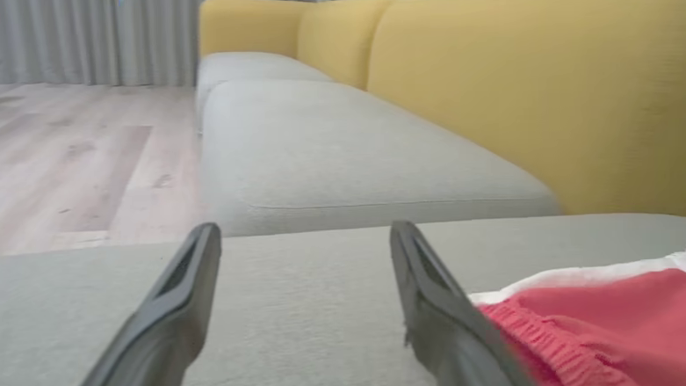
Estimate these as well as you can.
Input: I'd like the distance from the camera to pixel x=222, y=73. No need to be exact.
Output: 170 centimetres
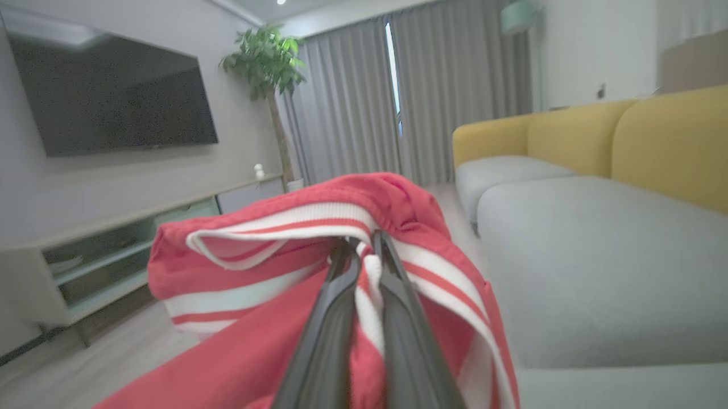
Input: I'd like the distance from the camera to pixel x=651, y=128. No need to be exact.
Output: 100 centimetres
